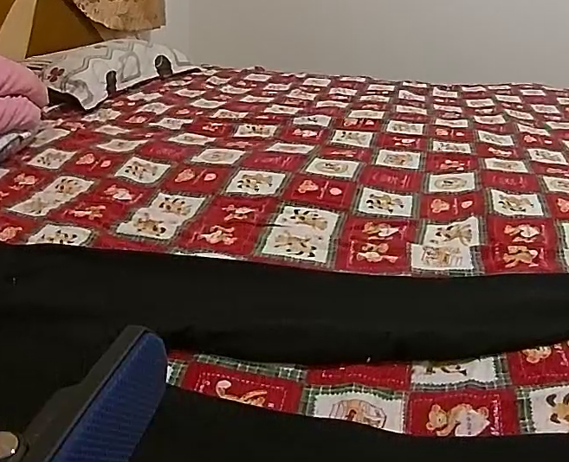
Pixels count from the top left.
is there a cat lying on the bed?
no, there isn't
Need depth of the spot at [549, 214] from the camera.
About 26.9 inches.
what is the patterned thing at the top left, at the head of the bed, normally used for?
resting your head on
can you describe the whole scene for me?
a bed is covered with a red and white checkered spread that has little cartoon animals on it, and a long black piece of fabric lies across the front. there's a white patterned pillow and something pink at the left, with a plain pale wall behind. a blue and black object pokes into view at the bottom left.
